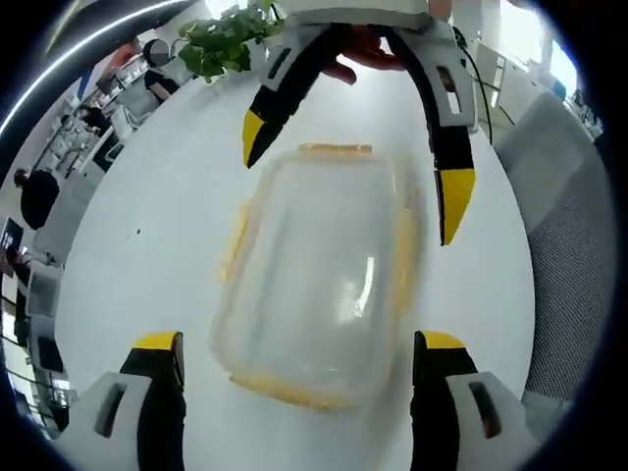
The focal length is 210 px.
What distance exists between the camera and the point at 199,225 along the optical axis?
0.253 metres

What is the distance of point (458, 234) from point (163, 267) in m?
0.369

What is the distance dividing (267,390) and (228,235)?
0.175 m

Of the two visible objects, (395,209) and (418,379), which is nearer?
(418,379)

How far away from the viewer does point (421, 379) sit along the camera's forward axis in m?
0.064

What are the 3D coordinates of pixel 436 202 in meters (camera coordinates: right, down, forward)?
(0.144, -0.039, 0.200)

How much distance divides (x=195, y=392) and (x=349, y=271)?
0.714 ft

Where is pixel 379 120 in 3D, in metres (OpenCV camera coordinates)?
(0.112, -0.185, 0.277)

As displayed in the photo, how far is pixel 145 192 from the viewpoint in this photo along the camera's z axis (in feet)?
1.105

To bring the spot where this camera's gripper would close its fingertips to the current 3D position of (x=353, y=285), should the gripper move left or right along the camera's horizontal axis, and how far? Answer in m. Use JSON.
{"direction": "right", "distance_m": 0.043}

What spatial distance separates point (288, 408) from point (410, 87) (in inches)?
22.13

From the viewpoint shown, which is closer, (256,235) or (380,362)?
(380,362)

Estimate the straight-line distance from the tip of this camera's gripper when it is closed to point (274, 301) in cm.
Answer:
7.2

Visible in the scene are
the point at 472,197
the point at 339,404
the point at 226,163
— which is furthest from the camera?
the point at 226,163

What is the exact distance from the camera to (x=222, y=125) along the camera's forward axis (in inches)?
14.52

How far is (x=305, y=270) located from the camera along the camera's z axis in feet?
0.647

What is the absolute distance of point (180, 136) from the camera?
409 mm

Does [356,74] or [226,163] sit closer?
[226,163]

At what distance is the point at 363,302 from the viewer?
0.172 meters

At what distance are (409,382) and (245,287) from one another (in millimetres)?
182

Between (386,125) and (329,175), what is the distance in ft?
0.454

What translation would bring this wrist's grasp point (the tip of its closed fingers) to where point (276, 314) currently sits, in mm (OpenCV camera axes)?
(-28, 21, 59)

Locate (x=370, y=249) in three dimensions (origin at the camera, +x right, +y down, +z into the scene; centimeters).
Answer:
(5.9, 1.2, 19.3)

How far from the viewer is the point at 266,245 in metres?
0.218

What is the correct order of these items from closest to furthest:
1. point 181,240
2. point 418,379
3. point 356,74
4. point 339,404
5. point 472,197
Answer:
point 418,379 < point 339,404 < point 472,197 < point 181,240 < point 356,74

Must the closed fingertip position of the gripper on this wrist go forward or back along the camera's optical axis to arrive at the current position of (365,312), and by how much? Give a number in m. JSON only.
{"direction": "forward", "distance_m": 0.044}

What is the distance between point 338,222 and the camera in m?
0.213
